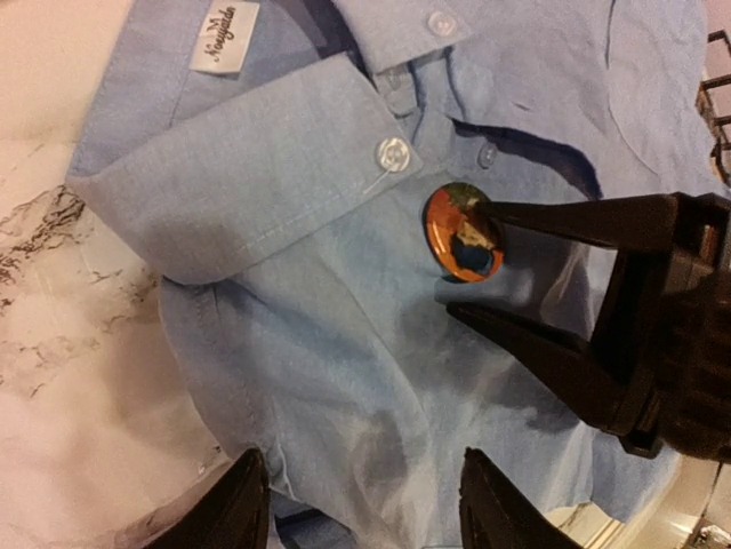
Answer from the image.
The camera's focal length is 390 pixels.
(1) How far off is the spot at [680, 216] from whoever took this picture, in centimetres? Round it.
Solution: 10
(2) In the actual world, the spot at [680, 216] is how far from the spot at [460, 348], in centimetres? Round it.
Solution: 10
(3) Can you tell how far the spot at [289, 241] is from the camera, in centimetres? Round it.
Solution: 11
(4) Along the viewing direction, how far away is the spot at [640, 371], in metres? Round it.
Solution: 0.11
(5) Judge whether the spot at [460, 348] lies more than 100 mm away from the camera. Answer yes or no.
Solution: Yes
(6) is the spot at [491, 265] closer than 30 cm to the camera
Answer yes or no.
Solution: Yes
